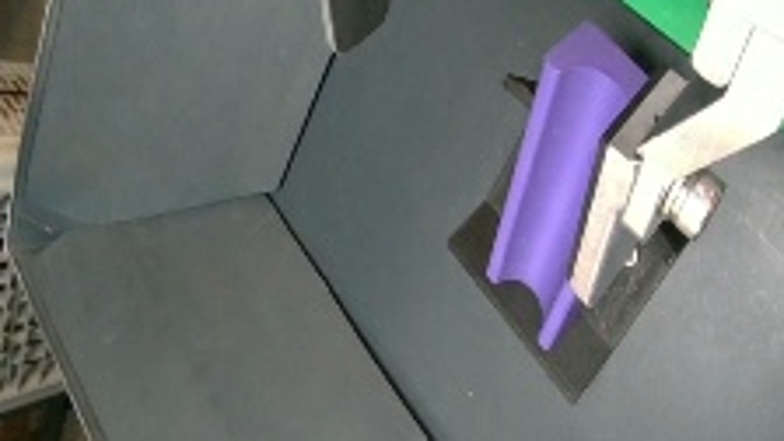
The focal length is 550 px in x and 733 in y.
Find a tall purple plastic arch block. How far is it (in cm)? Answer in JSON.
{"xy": [586, 82], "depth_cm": 25.9}
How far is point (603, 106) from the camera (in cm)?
26.2
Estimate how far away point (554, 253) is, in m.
0.34
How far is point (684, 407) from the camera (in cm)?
35.0
